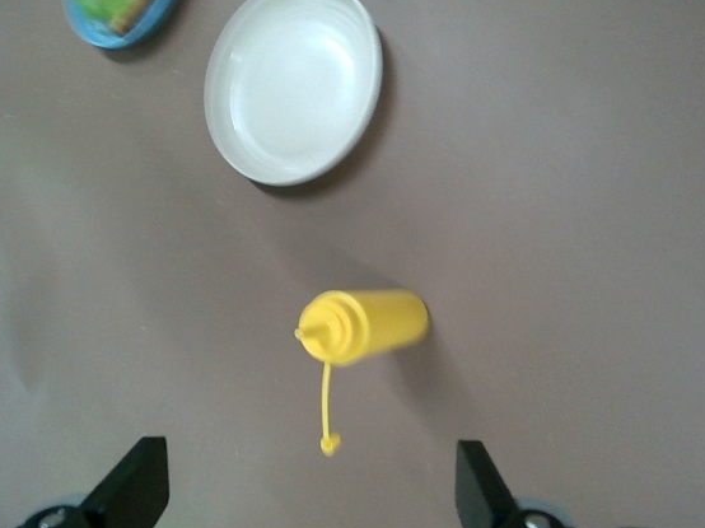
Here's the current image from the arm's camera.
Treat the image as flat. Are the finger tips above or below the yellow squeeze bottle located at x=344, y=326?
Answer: below
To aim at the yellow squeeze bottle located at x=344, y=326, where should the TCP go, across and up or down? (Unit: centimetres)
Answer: right: 0.9 cm and up: 0.9 cm
